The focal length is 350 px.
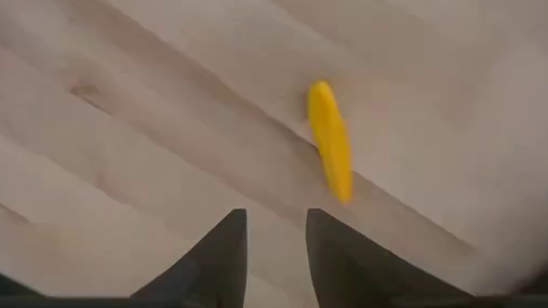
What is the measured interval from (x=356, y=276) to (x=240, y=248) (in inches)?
1.01

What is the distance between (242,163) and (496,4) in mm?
143

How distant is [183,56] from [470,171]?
16.7 cm

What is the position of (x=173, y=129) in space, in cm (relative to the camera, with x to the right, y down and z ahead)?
(-5.6, -1.4, 19.1)

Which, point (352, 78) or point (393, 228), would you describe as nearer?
point (352, 78)

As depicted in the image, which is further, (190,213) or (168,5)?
(190,213)

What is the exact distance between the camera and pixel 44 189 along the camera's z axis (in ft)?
0.676

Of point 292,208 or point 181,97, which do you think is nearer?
point 181,97

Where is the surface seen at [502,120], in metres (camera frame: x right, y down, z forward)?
(0.117, -0.017, 0.188)

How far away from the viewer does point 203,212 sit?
0.696ft

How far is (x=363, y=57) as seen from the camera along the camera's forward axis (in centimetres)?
17.6

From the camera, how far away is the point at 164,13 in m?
0.167

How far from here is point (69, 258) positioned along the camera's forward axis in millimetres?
227

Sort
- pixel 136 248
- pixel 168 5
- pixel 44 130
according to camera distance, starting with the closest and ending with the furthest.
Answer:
pixel 168 5 → pixel 44 130 → pixel 136 248

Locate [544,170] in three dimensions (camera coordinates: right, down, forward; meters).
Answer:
(0.145, 0.009, 0.198)

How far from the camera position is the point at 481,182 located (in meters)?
0.202

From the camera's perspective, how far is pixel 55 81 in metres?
0.180

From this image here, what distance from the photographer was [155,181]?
204 millimetres

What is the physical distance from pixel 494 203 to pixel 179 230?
0.612ft

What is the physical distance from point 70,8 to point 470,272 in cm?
27.4

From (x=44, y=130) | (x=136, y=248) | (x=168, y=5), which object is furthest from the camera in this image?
(x=136, y=248)

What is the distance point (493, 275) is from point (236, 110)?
190 mm

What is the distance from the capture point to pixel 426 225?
0.214m
